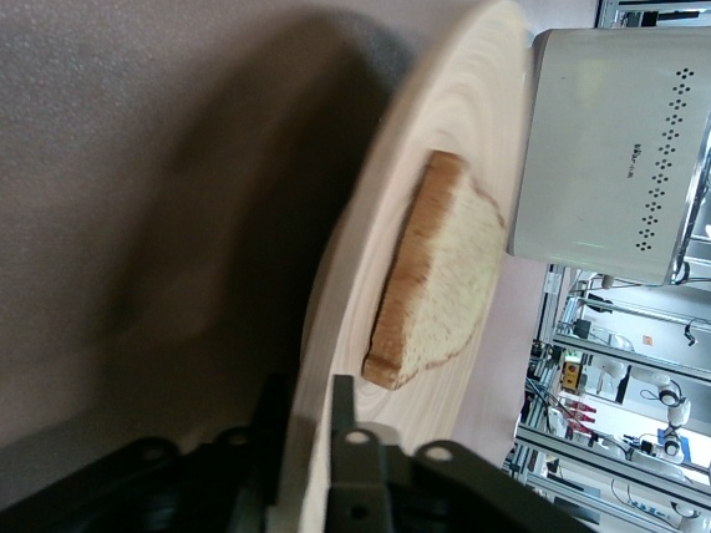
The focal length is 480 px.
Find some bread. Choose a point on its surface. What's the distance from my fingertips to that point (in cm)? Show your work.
Where the fingertips would meet: pixel (311, 422), depth ≈ 16.4 cm
Bread: pixel (452, 243), depth ≈ 23.1 cm
Ahead = object depth − fingertip depth = 23.1 − 16.4 = 6.7 cm
Right of the fingertips ≈ 6.3 cm
Down from the fingertips ≈ -6.0 cm
Distance = √(ahead² + right² + down²) = √(6.7² + 6.3² + (-6.0)²) = 11.0 cm
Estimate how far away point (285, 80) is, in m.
0.173
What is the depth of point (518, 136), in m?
0.307
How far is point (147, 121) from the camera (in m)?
0.126
